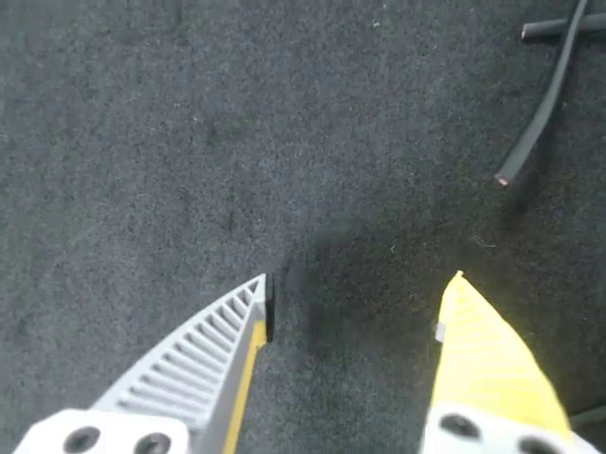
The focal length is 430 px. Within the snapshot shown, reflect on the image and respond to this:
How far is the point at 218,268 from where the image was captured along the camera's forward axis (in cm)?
14.8

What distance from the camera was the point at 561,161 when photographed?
14.1cm

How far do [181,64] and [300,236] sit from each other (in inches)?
2.82

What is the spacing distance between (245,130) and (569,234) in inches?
4.41

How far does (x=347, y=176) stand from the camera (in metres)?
0.145

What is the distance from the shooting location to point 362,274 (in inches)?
5.70

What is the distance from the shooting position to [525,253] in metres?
0.142

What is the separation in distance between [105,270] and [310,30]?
0.108 metres

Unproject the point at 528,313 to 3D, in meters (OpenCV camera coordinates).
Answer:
(0.077, 0.030, 0.142)

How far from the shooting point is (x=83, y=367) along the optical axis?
151mm

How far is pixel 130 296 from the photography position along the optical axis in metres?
0.149

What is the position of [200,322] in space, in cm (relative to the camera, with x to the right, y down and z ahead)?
(-2.3, 2.4, 10.5)

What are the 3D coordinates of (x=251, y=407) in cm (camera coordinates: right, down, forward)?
(-1.4, 6.3, 14.7)

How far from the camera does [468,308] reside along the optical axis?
0.112 metres

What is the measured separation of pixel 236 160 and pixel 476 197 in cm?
8.1

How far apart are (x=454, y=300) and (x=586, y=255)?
0.059 m

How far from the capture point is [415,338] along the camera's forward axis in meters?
0.144

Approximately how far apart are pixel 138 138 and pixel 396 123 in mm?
88
